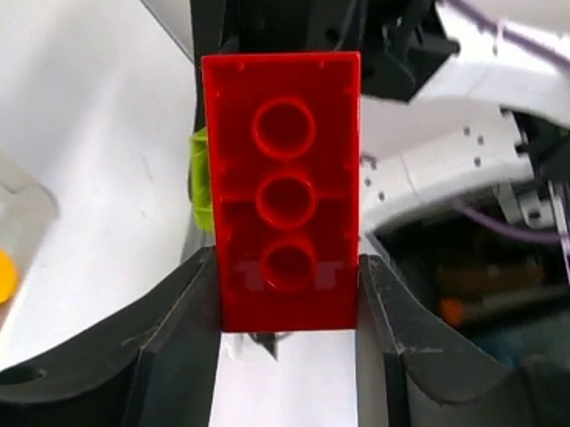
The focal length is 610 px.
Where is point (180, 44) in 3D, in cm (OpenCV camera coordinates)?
(-13.9, -22.7, 81.7)

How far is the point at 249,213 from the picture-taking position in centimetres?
13.0

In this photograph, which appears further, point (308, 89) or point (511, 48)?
point (511, 48)

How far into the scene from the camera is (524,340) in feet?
13.54

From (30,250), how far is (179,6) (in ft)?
1.59

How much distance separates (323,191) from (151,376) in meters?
0.06

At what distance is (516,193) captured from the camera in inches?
32.22

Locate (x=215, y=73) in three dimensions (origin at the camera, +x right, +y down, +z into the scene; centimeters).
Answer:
(-1.3, -2.7, 11.8)

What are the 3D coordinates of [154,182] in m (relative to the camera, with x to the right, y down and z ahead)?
(-0.134, -0.032, 0.634)

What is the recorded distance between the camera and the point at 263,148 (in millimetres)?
121

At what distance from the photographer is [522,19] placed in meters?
0.79

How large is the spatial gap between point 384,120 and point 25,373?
0.89 metres

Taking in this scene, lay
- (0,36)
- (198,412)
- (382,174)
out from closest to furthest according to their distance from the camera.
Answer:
(198,412)
(0,36)
(382,174)

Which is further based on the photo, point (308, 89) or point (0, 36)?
point (0, 36)

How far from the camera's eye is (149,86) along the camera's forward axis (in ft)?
2.27

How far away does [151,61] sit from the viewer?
2.342ft

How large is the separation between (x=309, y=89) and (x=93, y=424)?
76mm

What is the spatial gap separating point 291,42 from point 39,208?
9.81 inches

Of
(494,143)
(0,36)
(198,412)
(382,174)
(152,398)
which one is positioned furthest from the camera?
(382,174)

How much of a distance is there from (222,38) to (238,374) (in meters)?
0.43

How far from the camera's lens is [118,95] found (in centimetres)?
63.4

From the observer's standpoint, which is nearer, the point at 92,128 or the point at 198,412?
the point at 198,412

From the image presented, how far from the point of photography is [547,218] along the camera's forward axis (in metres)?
0.81
